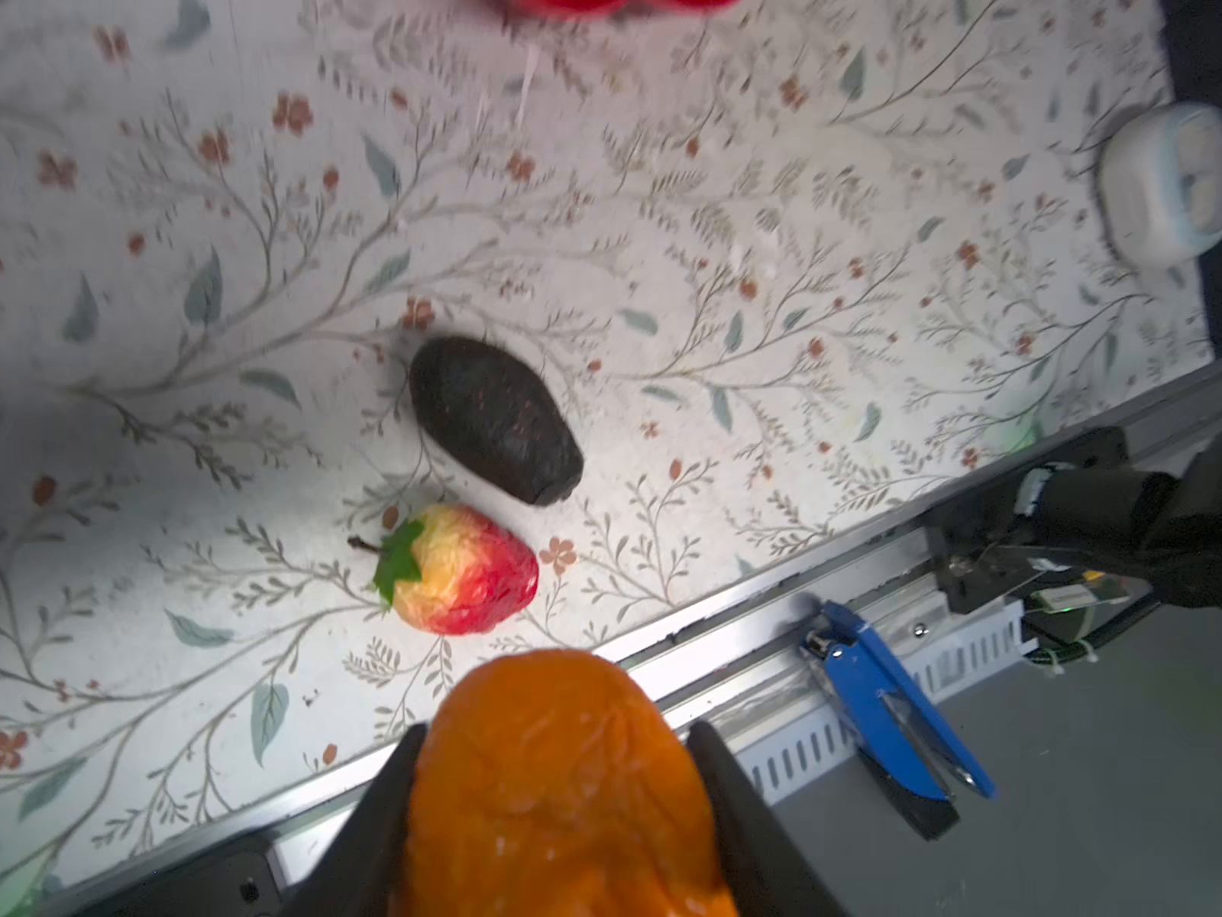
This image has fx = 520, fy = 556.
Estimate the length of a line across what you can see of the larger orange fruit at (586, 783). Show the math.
True span ≈ 4.2 cm
Opposite edges: (414, 783), (701, 783)
Span in pixels = 701 - 414 = 287 px
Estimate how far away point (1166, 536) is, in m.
0.292
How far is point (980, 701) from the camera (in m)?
0.352
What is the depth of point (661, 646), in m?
0.287
